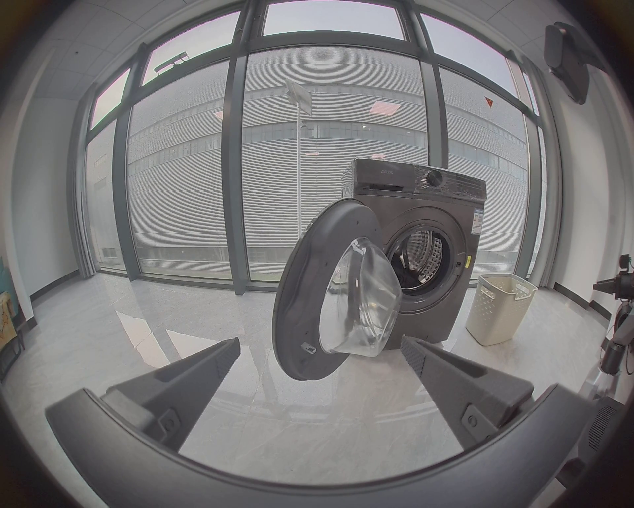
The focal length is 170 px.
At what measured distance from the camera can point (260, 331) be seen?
2.922 feet

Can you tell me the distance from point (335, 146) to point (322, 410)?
1.43 m

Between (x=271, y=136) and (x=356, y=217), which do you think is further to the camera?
(x=271, y=136)

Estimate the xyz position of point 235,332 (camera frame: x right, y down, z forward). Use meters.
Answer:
(-0.460, 0.445, 0.868)

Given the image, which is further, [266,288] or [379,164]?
[266,288]

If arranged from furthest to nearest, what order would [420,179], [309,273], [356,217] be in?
[420,179] > [356,217] > [309,273]

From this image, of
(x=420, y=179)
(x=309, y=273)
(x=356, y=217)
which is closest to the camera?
(x=309, y=273)

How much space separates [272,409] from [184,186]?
160.9 centimetres

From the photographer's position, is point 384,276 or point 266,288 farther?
point 266,288

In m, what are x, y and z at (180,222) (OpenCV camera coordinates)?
(-1.185, -0.271, 1.245)

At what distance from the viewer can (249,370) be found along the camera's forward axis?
637 millimetres

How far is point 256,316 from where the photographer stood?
102.1cm

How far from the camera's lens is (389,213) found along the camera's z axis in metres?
0.55

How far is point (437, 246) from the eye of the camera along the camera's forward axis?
63.5 centimetres

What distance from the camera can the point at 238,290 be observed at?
4.082 feet

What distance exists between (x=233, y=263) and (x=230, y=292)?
0.939 feet

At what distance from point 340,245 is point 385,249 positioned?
0.36 meters

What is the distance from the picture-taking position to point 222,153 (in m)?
0.95

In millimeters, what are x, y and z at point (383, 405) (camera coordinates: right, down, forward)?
(249, 567, 481)

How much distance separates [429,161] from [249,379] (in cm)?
172.2

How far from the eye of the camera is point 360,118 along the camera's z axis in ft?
3.24

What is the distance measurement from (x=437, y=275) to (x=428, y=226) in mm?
259

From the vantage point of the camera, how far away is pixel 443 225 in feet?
1.84
